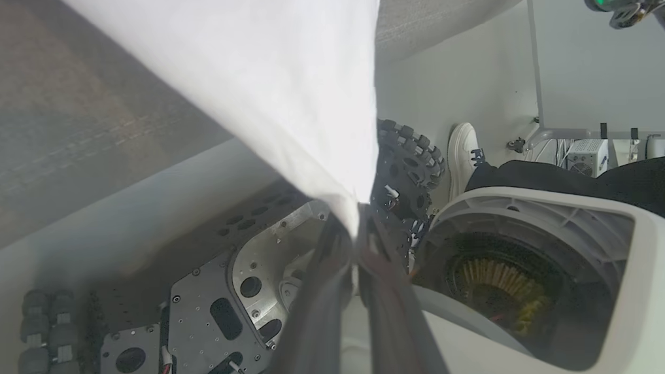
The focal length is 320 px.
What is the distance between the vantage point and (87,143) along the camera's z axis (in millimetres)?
125

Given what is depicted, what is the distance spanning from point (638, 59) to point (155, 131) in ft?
3.778

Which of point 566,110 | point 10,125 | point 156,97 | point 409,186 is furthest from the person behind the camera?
point 566,110

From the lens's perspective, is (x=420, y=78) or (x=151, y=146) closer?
(x=151, y=146)

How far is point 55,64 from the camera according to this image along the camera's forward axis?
0.111 meters

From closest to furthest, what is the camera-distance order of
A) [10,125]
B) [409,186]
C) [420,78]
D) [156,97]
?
[10,125] < [156,97] < [409,186] < [420,78]

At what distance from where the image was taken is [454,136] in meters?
0.846

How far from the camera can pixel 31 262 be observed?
14.28 inches

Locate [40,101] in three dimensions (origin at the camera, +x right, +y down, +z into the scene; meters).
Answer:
(-0.098, -0.029, 0.111)

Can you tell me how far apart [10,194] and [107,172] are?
0.030m

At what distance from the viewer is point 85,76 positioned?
4.63 inches

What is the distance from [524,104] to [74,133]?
1.316m

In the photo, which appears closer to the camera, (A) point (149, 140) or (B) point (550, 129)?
(A) point (149, 140)

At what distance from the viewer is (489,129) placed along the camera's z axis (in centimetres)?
100.0

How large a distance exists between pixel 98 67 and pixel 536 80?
4.181ft

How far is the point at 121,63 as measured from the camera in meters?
0.123

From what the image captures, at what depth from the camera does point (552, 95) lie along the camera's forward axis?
39.97 inches

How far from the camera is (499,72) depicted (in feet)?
3.153

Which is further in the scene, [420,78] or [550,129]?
[550,129]

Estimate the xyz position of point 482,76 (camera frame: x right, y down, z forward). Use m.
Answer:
(0.441, -0.323, 0.905)

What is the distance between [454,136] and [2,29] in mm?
867

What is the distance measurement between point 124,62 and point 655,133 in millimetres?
1248

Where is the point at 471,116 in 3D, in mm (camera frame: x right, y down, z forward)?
(406, -204, 911)
